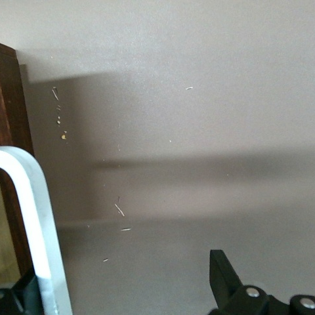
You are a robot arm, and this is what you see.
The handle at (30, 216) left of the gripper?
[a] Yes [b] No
a
